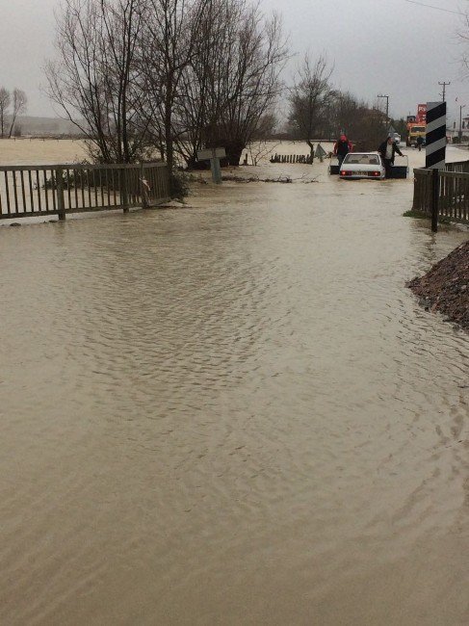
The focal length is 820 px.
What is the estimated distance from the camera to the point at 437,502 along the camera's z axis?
3.64m

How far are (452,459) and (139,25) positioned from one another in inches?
875

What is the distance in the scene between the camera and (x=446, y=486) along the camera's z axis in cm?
379

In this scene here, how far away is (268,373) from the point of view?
5.65m

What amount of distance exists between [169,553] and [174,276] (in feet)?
22.0

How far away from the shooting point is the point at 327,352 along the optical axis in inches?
244

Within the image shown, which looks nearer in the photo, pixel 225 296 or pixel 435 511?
pixel 435 511

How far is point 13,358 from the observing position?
602cm

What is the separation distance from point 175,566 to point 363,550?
74 centimetres

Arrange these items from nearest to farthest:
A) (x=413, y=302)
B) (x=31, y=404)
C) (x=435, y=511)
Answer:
(x=435, y=511) → (x=31, y=404) → (x=413, y=302)

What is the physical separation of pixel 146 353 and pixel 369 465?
8.26 feet

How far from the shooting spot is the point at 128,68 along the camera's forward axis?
24.0 meters

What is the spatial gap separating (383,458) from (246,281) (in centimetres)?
530

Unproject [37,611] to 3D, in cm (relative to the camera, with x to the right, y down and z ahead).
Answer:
(-68, 103, 283)

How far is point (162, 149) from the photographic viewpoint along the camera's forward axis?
1081 inches

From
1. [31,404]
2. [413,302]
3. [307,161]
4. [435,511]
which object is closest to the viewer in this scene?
[435,511]

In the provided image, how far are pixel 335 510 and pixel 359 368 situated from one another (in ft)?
7.48

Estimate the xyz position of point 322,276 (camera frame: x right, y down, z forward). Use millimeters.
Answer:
(1026, -423, 9547)

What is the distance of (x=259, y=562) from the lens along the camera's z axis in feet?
10.2

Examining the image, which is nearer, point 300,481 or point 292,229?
point 300,481

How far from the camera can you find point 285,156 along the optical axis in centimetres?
6209

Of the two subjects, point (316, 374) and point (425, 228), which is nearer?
point (316, 374)

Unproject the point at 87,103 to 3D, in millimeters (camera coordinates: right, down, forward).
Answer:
(-4489, -6382, 24844)
